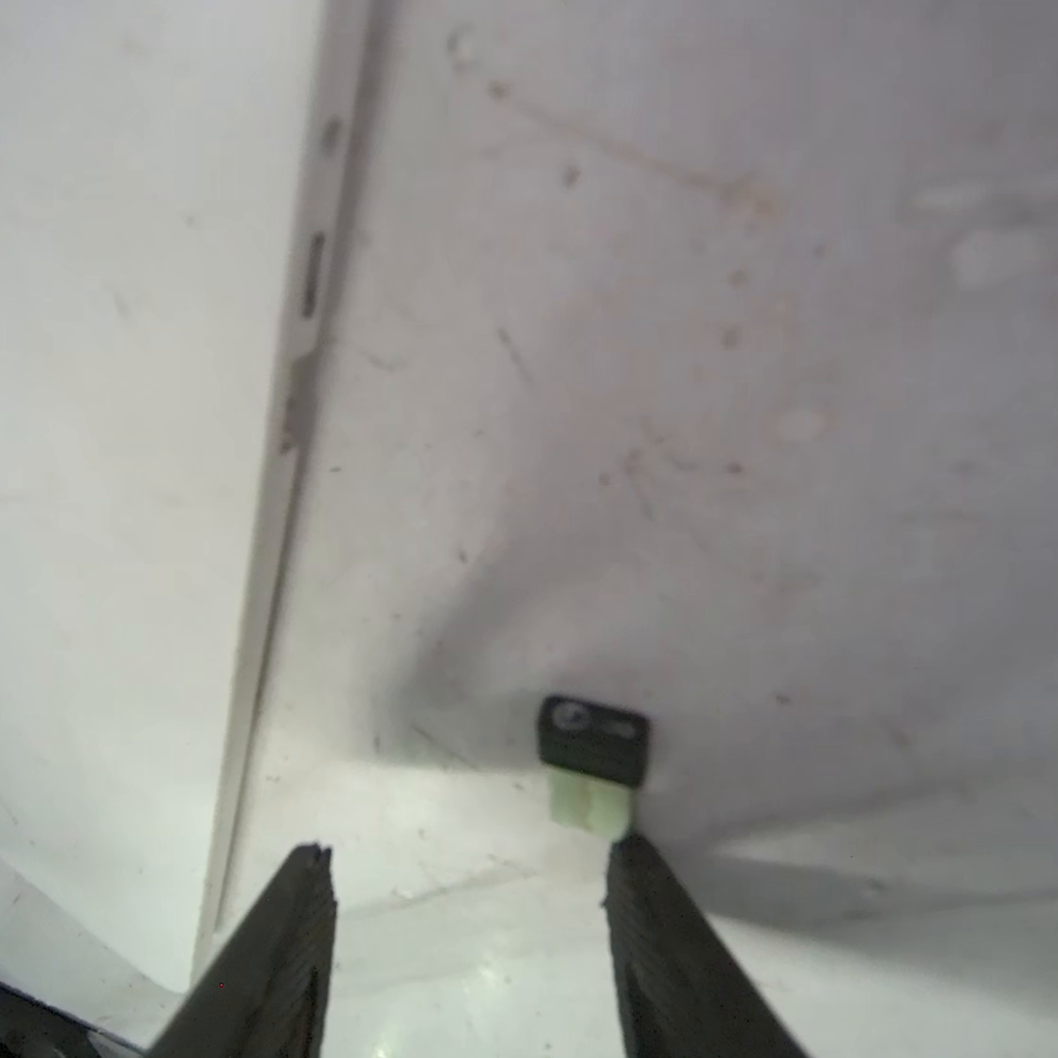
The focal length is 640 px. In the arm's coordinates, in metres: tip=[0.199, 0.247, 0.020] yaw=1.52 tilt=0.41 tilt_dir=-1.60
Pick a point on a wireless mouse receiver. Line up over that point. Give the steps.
Wireless mouse receiver: at (594, 759)
Where the gripper would land: (494, 818)
Gap right in the picture ≈ 0.015 m
Gap up in the picture ≈ 0.022 m
Picture right, in the arm's axes = (cos(yaw), sin(yaw)) = (cos(1.52), sin(1.52)) = (0.051, 0.999)
Picture up, in the arm's axes = (-sin(yaw), cos(yaw)) = (-0.999, 0.051)
Move = gap right × picture right + gap up × picture up = 0.015 × (0.051, 0.999) + 0.022 × (-0.999, 0.051) = (-0.021, 0.016) m
Goal = tip + move = (0.199, 0.247) + (-0.021, 0.016) = (0.178, 0.263) m
Length of the move = √((-0.021)² + 0.016²) = 0.026 m
Lined up before the move (within 0.02 m)? 0.026 ≥ 0.02, so no
